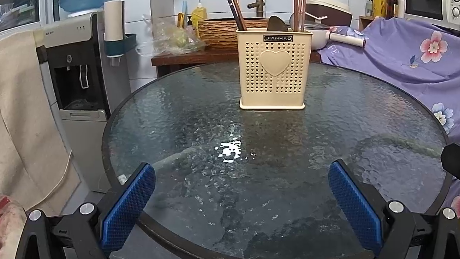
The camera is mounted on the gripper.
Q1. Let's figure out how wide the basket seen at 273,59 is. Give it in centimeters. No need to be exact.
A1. 13 centimeters.

